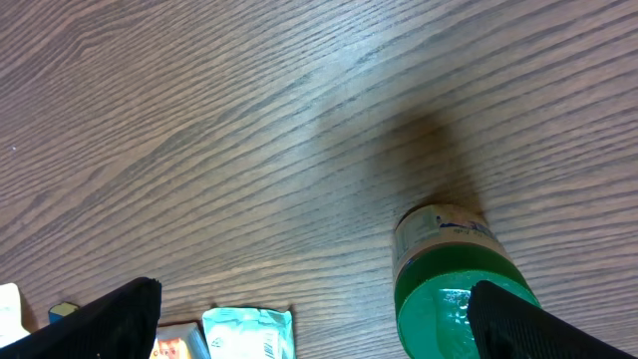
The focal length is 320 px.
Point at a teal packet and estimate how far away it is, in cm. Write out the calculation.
Pixel: (249, 334)
Edges: (204, 333), (293, 333)
Apparent size = 293 - 204 = 89 px
Actual size: about 7.8 cm
Distance = focal length * actual size / apparent size = 320 * 7.8 / 89 = 28.0 cm
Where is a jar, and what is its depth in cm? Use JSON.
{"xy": [454, 279], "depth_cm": 13.6}
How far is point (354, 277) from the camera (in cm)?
24.9
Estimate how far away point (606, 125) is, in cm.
18.7
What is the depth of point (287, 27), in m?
0.21
